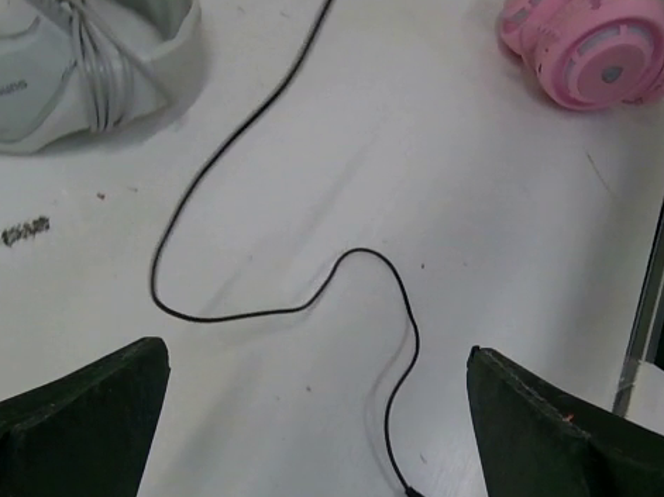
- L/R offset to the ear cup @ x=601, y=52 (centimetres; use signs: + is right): +21.4
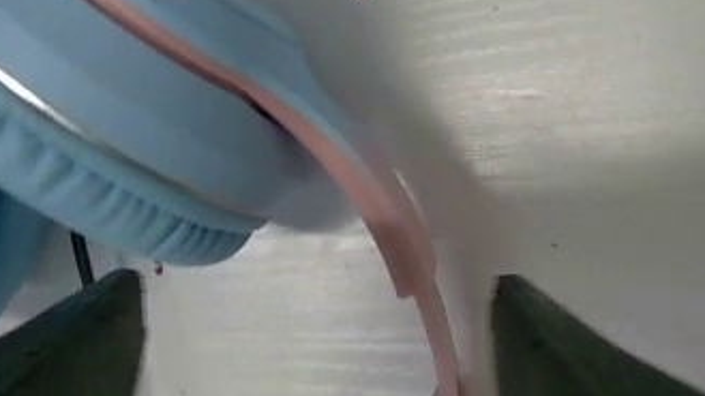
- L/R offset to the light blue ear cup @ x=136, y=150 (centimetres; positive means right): -3.2
